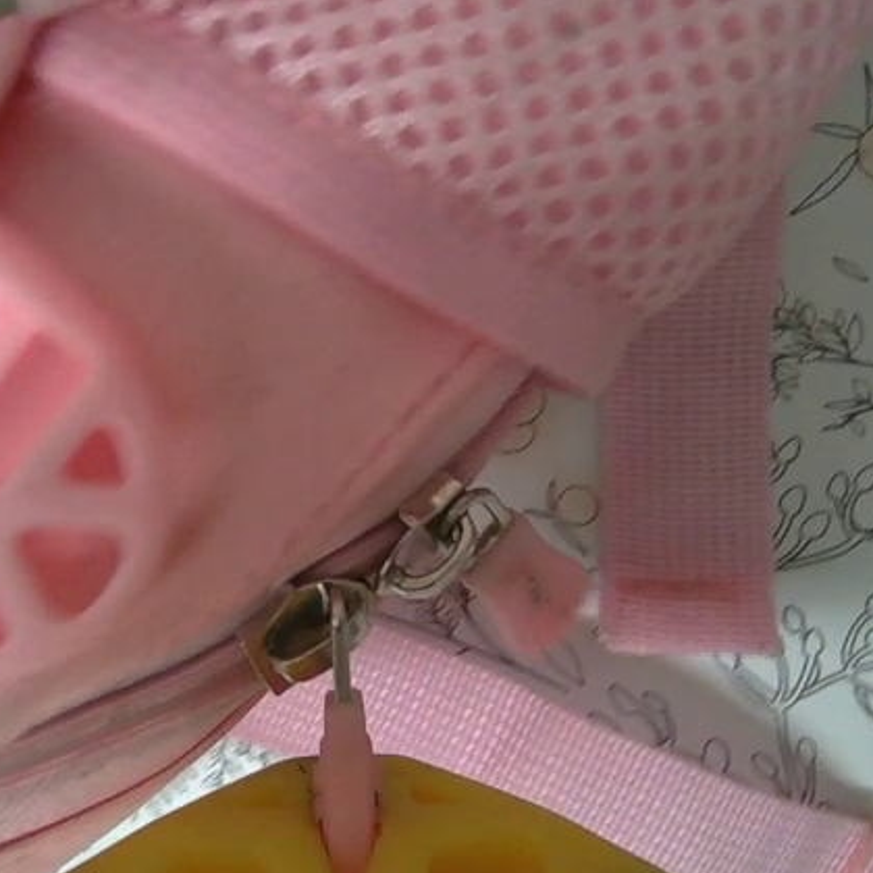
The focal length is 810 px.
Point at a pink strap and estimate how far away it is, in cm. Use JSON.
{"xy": [686, 470], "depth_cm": 13.0}
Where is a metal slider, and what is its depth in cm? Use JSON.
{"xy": [308, 635], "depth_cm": 9.1}
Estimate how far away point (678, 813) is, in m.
0.136
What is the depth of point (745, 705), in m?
0.132
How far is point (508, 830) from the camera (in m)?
0.072
